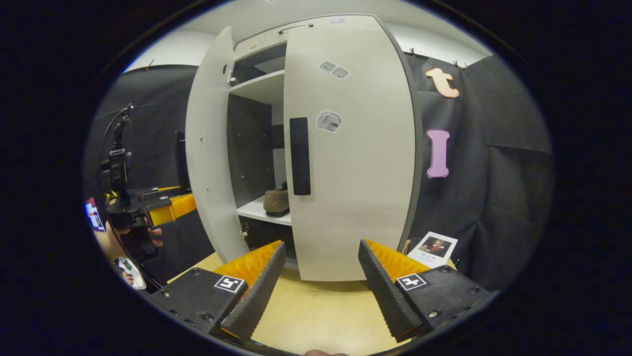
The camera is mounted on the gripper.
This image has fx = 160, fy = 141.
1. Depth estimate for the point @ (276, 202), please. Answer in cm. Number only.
44.1
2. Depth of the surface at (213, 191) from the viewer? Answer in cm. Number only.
38.5
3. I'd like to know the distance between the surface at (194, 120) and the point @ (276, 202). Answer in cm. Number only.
36.3
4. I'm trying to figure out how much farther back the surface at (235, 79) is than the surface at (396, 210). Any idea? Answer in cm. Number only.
9.3
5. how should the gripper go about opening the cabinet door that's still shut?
Grip the dark vertical handle and pull the door gently outward so it swings on its hinges.
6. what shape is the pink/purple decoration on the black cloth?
A capital letter I
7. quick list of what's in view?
A white cabinet with one door open, a brownish object on its shelf, black gripper jaws with orange parts, black curtains, two letter decorations and a printed card.
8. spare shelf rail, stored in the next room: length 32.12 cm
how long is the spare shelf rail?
The spare shelf rail is 32.12 cm long.
